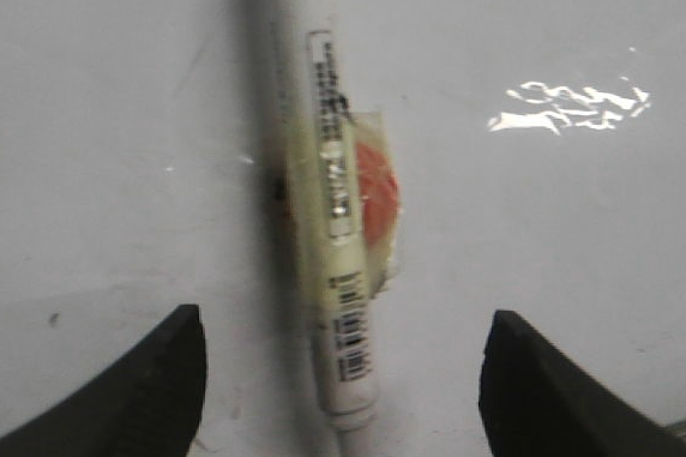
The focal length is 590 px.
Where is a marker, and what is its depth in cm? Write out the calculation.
Position in the image: (320, 154)
Endpoints: (291, 207), (360, 200)
Size in the image = √((360 - 291)² + (207 - 200)²) = 69 px
Real size ≈ 1.6 cm
Depth = focal length × real size / size in the image = 590 × 1.6 / 69 = 13.7 cm
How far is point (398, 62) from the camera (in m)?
0.159
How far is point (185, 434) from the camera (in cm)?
9.9
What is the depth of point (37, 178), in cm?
13.0
